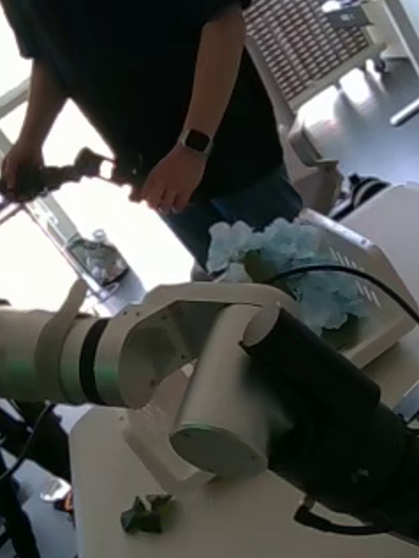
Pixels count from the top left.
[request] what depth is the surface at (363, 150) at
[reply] Its depth is about 364.0 centimeters.
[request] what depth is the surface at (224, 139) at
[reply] Its depth is about 139.5 centimeters.
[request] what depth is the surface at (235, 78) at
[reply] Its depth is about 130.6 centimeters.
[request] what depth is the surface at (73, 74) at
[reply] Its depth is about 138.0 centimeters.
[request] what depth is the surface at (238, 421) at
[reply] Its depth is about 40.2 centimeters.
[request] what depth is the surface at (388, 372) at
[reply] Its depth is about 79.1 centimeters.
